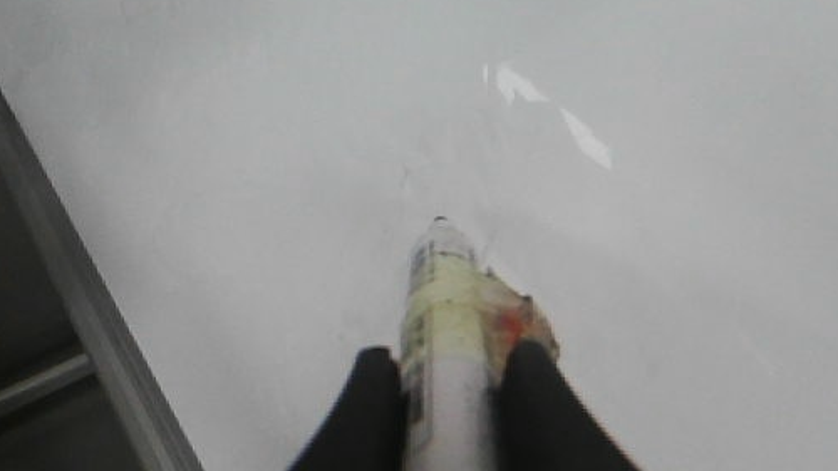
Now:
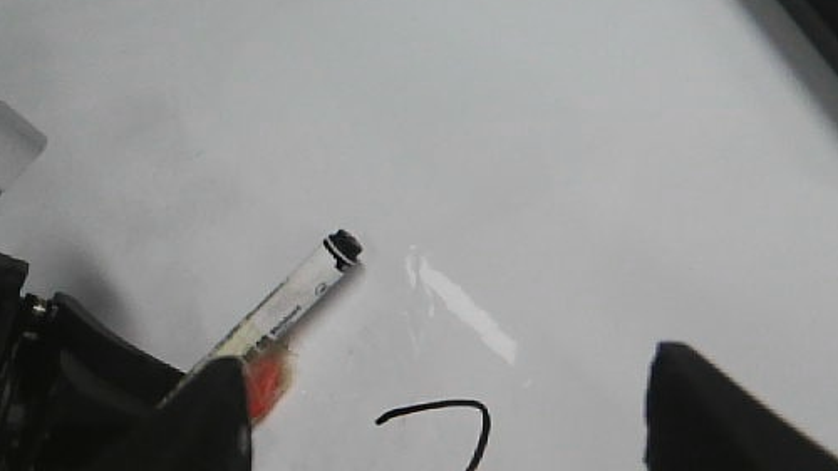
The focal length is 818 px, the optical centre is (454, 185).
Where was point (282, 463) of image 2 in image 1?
[341, 318]
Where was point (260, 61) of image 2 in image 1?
out of view
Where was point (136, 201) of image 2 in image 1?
[141, 1]
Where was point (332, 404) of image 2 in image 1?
[397, 243]
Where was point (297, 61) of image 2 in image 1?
out of view
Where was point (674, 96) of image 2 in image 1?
out of view
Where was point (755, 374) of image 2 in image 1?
out of view
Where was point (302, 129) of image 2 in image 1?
out of view
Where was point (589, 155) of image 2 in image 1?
out of view
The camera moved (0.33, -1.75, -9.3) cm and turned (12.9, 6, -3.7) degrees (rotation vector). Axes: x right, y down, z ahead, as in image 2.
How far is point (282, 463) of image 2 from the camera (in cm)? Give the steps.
In image 1: (341, 318)
Lens distortion: small
Without the rotation = (341, 318) rotated by (-12.9, -6, 3.7) degrees = (226, 512)
Parallax in x = 226 − 282 = -56 px
Pixels from centre = 226 − 454 = -228 px
Depth = (focal length × move right − pixels from centre × move ahead) ÷ parallax = (818 × 0.33 − (-228) × (-9.3)) ÷ (-56) = (269.94 − 2120.4) ÷ (-56) = -1850.46 ÷ (-56) = 33.0 cm
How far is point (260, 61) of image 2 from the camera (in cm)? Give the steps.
In image 1: out of view, so can't triangulate
Depth by eye ≈ 42.4 cm
